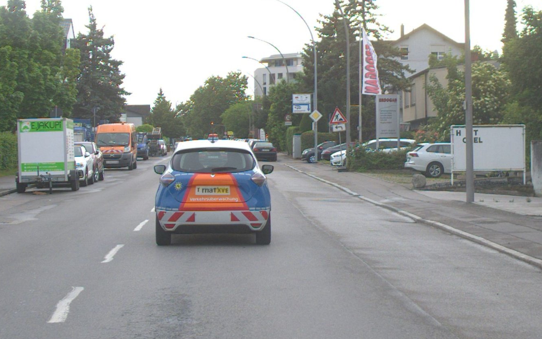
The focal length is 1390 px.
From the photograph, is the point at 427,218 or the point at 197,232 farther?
the point at 427,218

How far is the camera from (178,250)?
19.4 metres

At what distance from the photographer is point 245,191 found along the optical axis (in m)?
19.6

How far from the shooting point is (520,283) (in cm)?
1537

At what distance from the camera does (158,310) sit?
12.5m

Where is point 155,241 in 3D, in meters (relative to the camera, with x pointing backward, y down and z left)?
(-21.28, 1.10, 1.77)

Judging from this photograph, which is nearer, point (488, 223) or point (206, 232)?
point (206, 232)

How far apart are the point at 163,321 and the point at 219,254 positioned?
22.8ft

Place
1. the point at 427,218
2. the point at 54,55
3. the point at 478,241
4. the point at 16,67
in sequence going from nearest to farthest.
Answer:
the point at 478,241 → the point at 427,218 → the point at 16,67 → the point at 54,55

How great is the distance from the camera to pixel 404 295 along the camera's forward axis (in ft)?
45.6

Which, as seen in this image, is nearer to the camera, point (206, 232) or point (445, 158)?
point (206, 232)

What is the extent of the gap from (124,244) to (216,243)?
1418 millimetres

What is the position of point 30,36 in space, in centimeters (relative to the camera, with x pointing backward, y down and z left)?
(-6701, -641, 1165)

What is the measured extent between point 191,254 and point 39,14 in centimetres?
6005

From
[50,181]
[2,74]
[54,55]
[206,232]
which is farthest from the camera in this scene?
[54,55]

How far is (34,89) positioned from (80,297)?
53.5 m

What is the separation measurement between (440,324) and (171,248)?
8508 mm

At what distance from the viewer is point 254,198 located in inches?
769

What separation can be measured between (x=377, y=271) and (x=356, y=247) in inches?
136

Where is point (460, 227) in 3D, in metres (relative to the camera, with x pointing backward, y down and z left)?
(-24.62, 1.02, -3.35)

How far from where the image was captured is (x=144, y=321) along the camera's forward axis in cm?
1201

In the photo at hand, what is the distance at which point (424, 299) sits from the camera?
13502 millimetres

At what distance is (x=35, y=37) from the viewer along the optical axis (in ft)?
220
